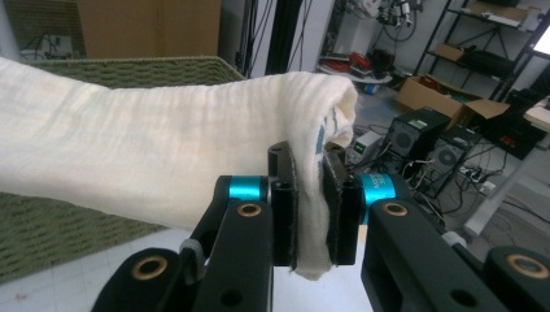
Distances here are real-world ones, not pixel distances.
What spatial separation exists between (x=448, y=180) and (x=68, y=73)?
1661 mm

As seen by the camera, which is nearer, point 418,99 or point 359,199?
point 359,199

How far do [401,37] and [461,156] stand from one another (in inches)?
82.08

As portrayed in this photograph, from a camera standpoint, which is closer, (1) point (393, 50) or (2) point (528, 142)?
(2) point (528, 142)

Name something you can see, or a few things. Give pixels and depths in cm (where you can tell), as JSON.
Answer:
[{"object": "towel", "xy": [162, 161]}, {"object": "basket", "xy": [77, 228], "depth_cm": 27.8}]

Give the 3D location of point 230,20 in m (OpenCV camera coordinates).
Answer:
(-0.368, -1.122, 2.332)

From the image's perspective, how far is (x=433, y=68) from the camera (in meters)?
2.912

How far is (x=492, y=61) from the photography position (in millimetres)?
2277

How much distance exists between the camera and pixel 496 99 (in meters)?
2.408

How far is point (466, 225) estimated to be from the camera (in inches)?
53.21

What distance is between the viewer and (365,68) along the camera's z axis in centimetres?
272.0

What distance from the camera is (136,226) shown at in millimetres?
318

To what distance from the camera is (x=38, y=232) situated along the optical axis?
25.8cm

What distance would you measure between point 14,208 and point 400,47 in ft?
11.332

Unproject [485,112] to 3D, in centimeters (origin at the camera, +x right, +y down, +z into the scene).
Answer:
(155.0, -31.6, 205.4)

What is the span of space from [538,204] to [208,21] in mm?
2331

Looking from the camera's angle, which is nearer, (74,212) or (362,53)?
(74,212)

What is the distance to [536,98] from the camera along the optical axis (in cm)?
206.0
